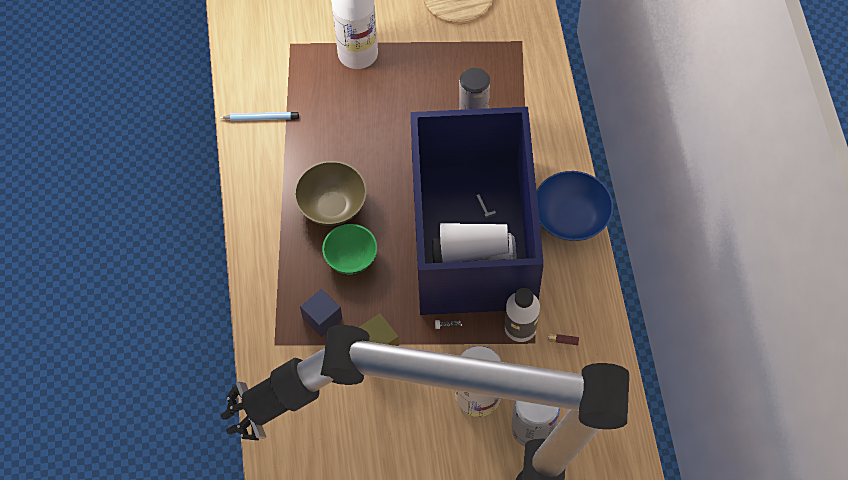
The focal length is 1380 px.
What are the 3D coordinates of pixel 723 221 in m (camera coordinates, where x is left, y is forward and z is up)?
(-0.526, 2.431, 0.032)

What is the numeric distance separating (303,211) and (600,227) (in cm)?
51.7

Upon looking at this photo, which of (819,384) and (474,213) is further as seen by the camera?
(474,213)

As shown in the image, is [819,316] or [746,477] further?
[746,477]

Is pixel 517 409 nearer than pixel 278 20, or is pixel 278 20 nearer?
pixel 517 409

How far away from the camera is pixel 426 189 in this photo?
2.465 metres

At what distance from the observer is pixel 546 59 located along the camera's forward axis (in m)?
2.597

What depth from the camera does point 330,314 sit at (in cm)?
230.3

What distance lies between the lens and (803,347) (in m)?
2.078

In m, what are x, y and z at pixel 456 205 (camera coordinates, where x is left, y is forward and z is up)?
(-0.058, 2.449, 0.061)

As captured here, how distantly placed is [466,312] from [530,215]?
0.685 feet

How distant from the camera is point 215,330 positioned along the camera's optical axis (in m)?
3.220

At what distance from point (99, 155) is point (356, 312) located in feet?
4.379

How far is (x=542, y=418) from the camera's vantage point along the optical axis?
7.031ft

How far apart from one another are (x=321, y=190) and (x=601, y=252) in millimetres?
507

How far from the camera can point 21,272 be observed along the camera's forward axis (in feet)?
10.818

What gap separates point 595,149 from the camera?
11.277ft
